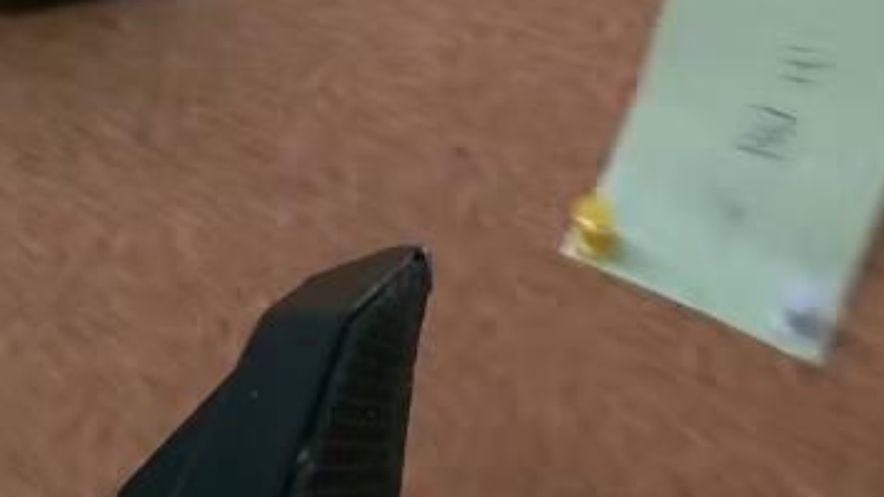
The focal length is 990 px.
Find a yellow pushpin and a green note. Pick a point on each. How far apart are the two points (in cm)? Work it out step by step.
Yellow pushpin: pixel (593, 213), depth: about 18.4 cm
Green note: pixel (800, 38), depth: about 18.1 cm
Offset in the image plane: about 5.0 cm
Depth offset = 18.4 - 18.1 = 0.3 cm
Total distance = sqrt(offset in the image plane^2 + depth offset^2) = sqrt(5.0^2 + 0.3^2) = 5.0 cm
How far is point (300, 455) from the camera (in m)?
0.066
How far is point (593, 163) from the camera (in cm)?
20.0
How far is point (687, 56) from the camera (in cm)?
18.8
